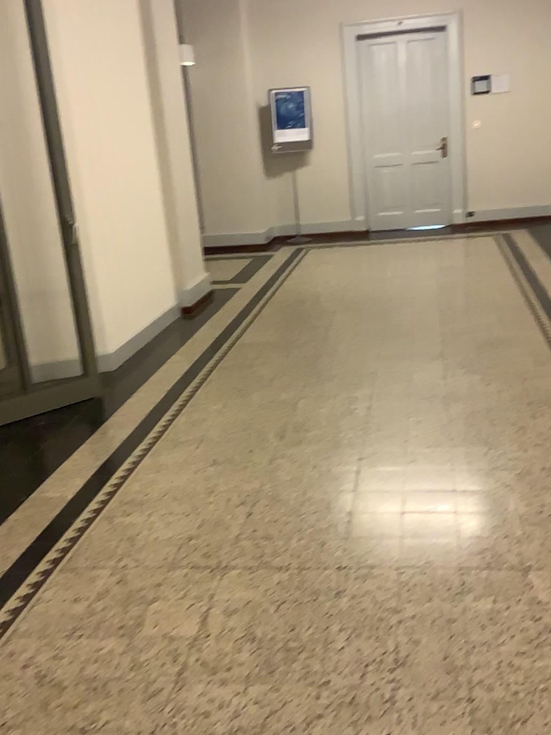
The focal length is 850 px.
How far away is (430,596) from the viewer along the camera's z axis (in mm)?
2714

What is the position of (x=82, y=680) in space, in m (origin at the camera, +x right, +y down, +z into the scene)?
(-0.55, 0.89, 2.49)

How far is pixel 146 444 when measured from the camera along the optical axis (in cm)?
421

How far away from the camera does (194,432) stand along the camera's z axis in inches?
170

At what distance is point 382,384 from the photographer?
4766mm

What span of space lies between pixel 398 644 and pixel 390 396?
7.19ft

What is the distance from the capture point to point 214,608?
9.10ft

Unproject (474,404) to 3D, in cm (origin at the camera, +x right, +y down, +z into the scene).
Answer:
(102, 19, 436)

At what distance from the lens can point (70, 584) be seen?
3.01m

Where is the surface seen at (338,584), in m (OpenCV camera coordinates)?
(0.21, 0.71, 2.83)

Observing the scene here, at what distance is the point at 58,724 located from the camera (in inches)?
91.2

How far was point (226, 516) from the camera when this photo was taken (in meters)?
3.39

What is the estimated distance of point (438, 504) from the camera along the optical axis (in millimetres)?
3325
